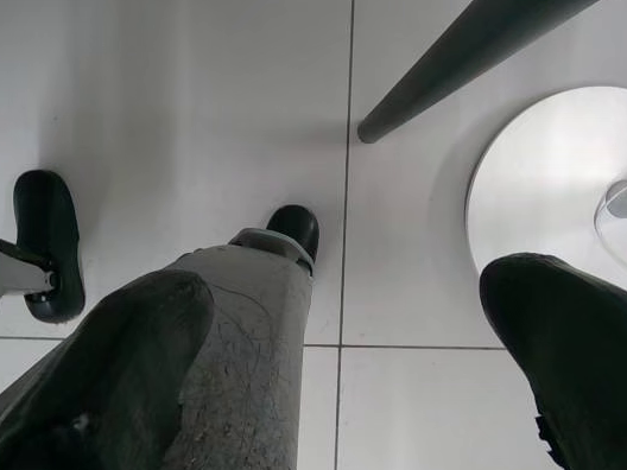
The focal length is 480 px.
the spot at pixel [527, 197] z-depth: 0.56 m
distance between the spot at pixel [348, 126] and the spot at pixel [527, 197]: 0.22 m
the spot at pixel [348, 126] depth: 0.58 m
the spot at pixel [537, 373] range from camera: 0.09 m
depth at the spot at pixel [347, 195]: 0.59 m
larger camera distance the spot at pixel [120, 348] or the spot at pixel [380, 322]: the spot at pixel [380, 322]
